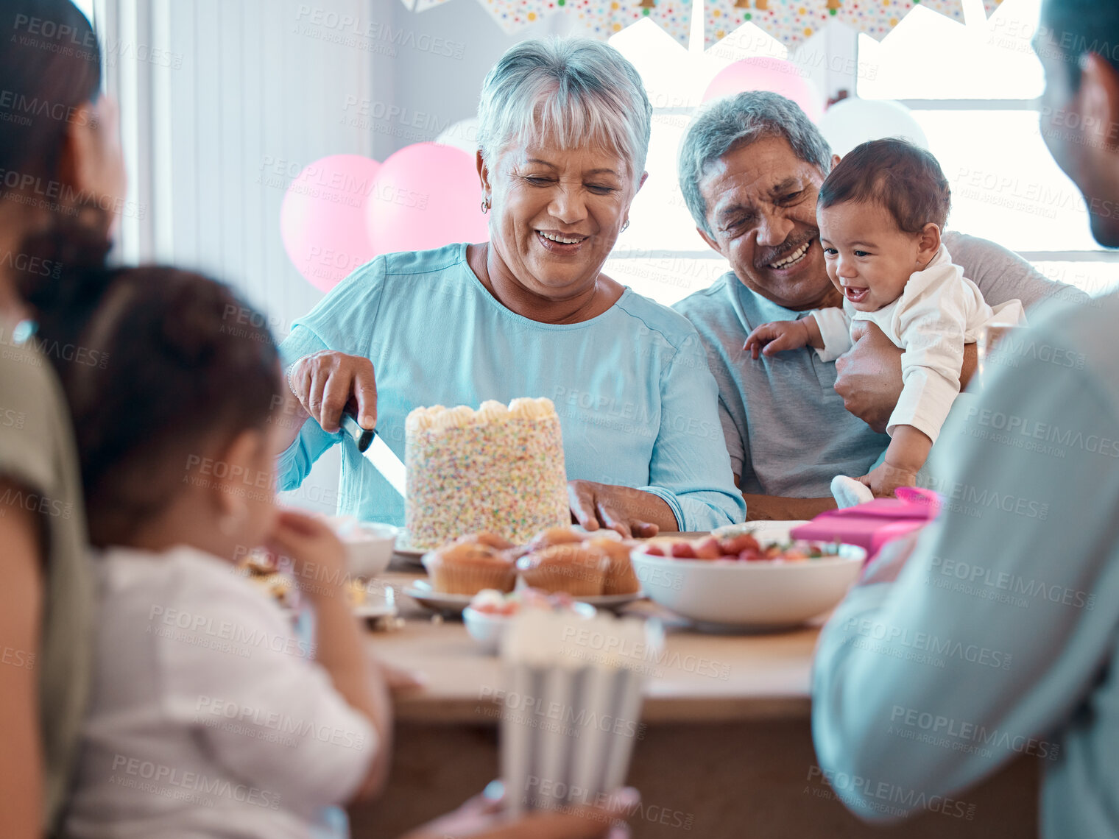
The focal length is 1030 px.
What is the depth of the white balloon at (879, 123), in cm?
317.2
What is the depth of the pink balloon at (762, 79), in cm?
317.4
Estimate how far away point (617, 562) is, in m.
0.986
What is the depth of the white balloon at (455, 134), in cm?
334.8
